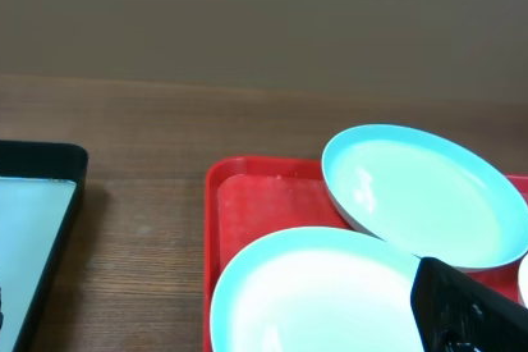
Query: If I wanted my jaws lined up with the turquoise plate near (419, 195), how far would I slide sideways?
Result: Right: 0.211 metres.
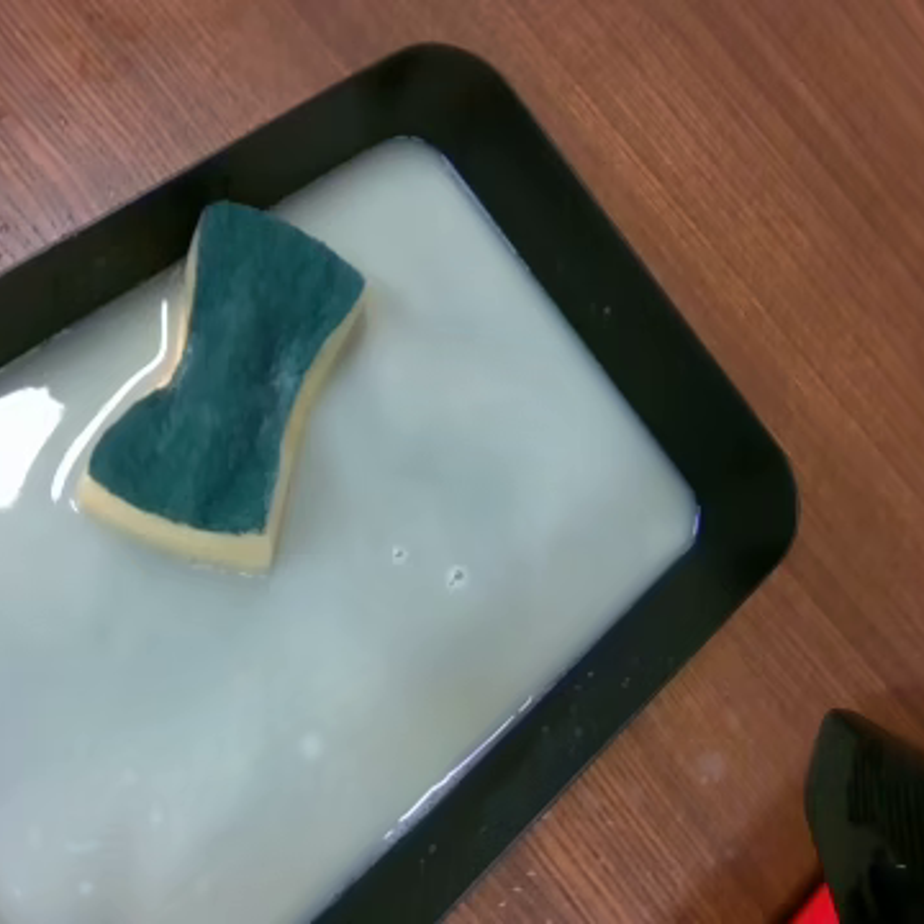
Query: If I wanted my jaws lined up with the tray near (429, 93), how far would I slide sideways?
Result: Right: 0.012 metres.
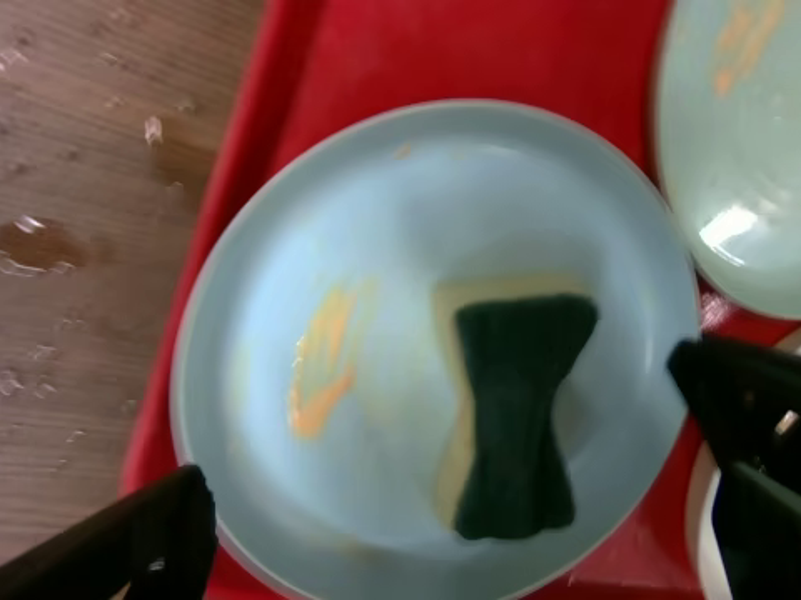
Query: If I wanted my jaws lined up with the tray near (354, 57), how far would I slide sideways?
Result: Left: 0.034 metres.
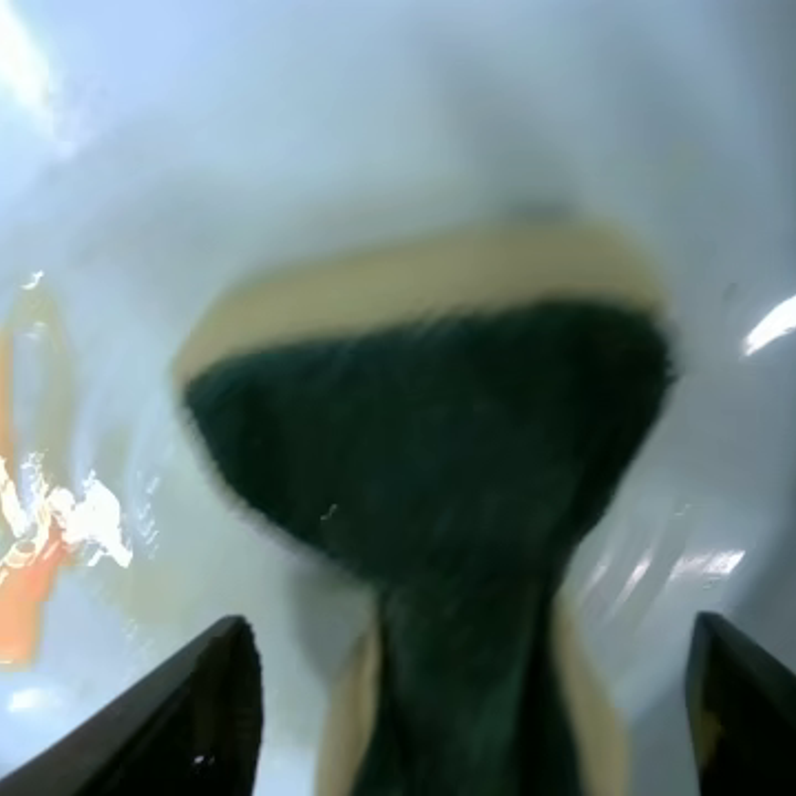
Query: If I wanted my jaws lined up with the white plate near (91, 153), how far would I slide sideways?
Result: Left: 0.045 metres.
